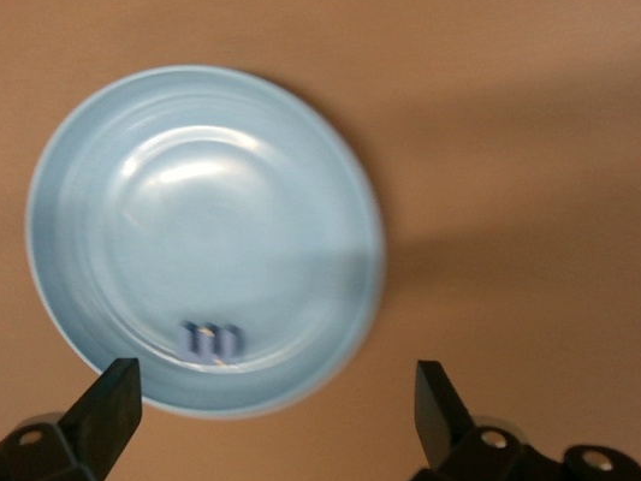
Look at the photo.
Operator: In the image, to point at the blue plate @ [208, 218], up or down for the end effector?
Robot: Up.
Operator: Align with the blue plate @ [208, 218]: left or right?
Robot: Left.
Operator: Given the gripper's current pointing direction, how far ahead of the fingertips is the blue plate @ [208, 218]?
Robot: 0.114 meters.
